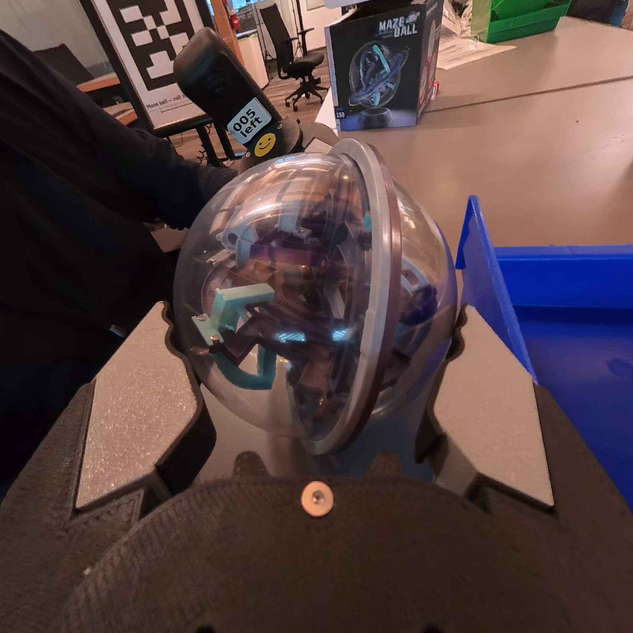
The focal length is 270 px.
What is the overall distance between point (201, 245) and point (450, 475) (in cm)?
12.3

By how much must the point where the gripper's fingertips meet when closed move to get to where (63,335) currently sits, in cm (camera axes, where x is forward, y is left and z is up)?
(12.3, 26.2, -3.4)

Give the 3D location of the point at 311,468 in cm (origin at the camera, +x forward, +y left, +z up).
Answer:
(18.0, 0.3, -10.3)

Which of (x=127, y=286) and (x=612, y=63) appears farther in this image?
(x=612, y=63)

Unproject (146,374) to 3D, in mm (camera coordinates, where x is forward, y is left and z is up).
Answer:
(82, 52, -18)

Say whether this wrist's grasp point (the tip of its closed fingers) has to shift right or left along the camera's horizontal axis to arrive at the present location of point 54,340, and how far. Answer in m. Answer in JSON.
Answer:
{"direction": "left", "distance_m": 0.265}

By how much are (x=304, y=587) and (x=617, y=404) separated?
0.768 ft

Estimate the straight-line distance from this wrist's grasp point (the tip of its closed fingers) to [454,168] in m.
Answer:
0.382

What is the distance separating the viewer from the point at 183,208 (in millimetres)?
417

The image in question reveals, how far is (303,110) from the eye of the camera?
146.66 inches

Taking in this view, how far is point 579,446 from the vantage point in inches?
2.50

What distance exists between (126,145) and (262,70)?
574.9cm

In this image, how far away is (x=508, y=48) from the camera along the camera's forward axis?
75.7 cm

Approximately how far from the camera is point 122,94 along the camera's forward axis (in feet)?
5.745

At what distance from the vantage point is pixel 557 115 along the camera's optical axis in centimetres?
44.8

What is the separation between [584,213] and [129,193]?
1.860ft

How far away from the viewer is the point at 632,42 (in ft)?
1.970

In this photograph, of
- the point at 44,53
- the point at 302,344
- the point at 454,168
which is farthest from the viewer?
the point at 44,53

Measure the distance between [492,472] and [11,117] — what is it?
458mm

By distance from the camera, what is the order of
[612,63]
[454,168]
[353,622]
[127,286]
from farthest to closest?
[612,63], [454,168], [127,286], [353,622]

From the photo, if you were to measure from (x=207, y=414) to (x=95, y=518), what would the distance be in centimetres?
2.8

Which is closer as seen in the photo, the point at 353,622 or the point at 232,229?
the point at 353,622

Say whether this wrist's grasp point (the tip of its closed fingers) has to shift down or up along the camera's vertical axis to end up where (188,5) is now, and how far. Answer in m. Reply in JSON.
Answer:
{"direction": "up", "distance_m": 0.664}

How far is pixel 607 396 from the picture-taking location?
17.4 cm

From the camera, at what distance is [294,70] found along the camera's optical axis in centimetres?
348.7

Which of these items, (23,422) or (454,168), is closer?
(23,422)

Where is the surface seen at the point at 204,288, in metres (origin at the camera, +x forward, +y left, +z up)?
(0.115, 0.048, 0.012)
